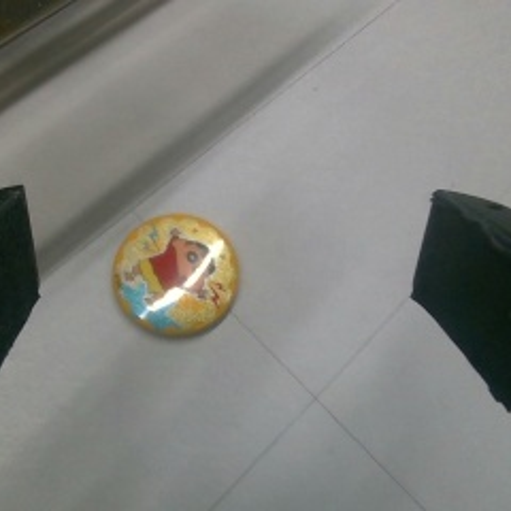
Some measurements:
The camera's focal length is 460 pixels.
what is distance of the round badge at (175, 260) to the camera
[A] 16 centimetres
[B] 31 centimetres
A
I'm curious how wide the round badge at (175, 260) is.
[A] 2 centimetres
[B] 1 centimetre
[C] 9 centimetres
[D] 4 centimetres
D
